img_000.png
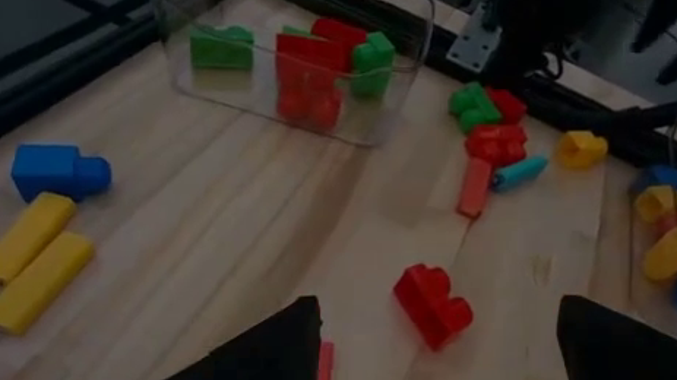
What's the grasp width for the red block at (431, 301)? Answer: 4 cm.
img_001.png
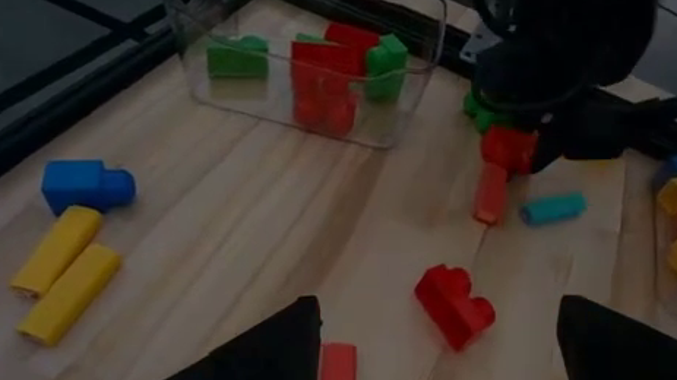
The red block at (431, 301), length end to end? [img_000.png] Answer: 7 cm.
